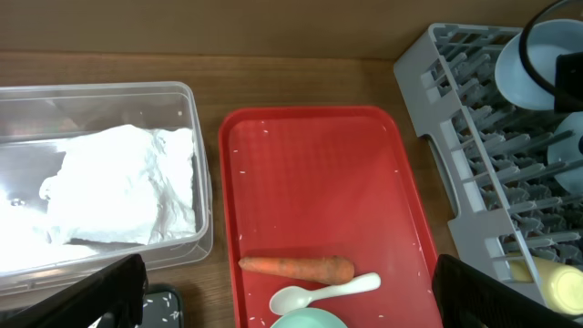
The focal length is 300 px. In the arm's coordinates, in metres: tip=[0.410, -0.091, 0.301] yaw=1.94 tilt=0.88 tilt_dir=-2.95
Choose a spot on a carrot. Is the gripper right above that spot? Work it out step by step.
Carrot: at (326, 270)
Where the gripper would land: (239, 285)
Gap right in the picture ~ 0.105 m
Gap up in the picture ~ 0.018 m
Picture right, in the arm's axes = (cos(yaw), sin(yaw)) = (cos(1.94), sin(1.94)) = (-0.361, 0.933)
Picture up, in the arm's axes = (-sin(yaw), cos(yaw)) = (-0.933, -0.361)
Move = gap right * picture right + gap up * picture up = 0.105 * (-0.361, 0.933) + 0.018 * (-0.933, -0.361) = (-0.055, 0.091) m
Goal = tip + move = (0.410, -0.091) + (-0.055, 0.091) = (0.355, 0.000) m
Distance to move = sqrt((-0.055)**2 + 0.091**2) = 0.106 m
Lined up (within 0.02 m)? 0.106 >= 0.02, so no
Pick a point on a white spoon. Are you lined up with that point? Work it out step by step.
White spoon: at (292, 299)
Where the gripper would land: (239, 285)
Gap right in the picture ~ 0.067 m
Gap up in the picture ~ -0.015 m
Picture right, in the arm's axes = (cos(yaw), sin(yaw)) = (cos(1.94), sin(1.94)) = (-0.361, 0.933)
Picture up, in the arm's axes = (-sin(yaw), cos(yaw)) = (-0.933, -0.361)
Move = gap right * picture right + gap up * picture up = 0.067 * (-0.361, 0.933) + (-0.015) * (-0.933, -0.361) = (-0.010, 0.068) m
Goal = tip + move = (0.410, -0.091) + (-0.010, 0.068) = (0.400, -0.023) m
Distance to move = sqrt((-0.010)**2 + 0.068**2) = 0.069 m
Lined up (within 0.02 m)? 0.069 >= 0.02, so no
